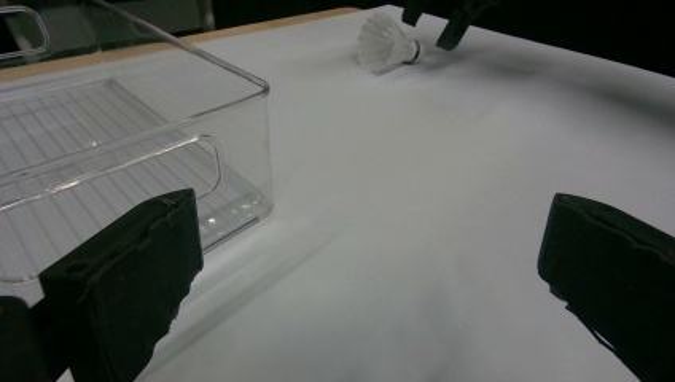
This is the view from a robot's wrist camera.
Operator: What margin of depth does the shuttlecock @ x=386, y=46 have over the surface at x=384, y=330?
Robot: ~24.2 centimeters
Operator: What distance separates the shuttlecock @ x=386, y=46 from the surface at x=282, y=147?
Robot: ~21.2 centimeters
Operator: distance camera the surface at x=401, y=223
Robot: ~21.1 centimeters
Operator: I need to know: is the surface at x=147, y=75 over 40 centimeters from the camera? Answer yes or no.
Robot: no
